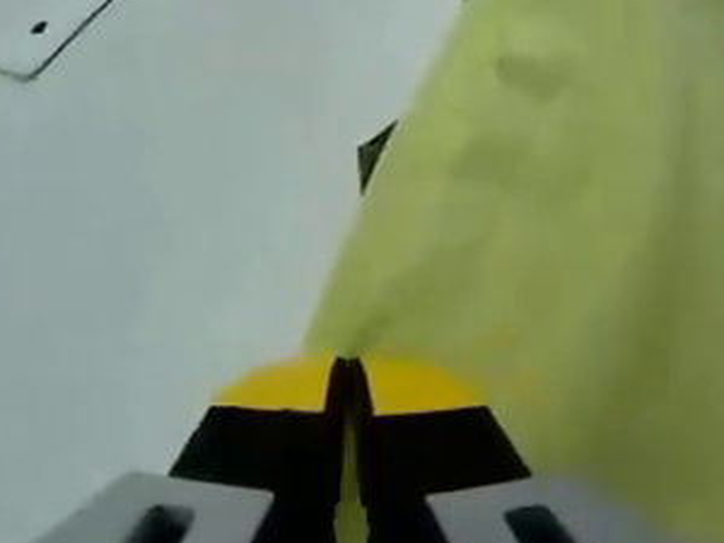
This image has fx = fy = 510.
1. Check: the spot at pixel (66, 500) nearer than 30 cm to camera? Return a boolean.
True
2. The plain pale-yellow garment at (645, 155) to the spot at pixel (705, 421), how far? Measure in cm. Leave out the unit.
9.0
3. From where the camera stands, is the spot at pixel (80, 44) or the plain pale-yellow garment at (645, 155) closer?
plain pale-yellow garment at (645, 155)
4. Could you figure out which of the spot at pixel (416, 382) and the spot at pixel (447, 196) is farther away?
spot at pixel (447, 196)
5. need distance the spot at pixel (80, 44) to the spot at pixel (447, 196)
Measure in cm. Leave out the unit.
18.8
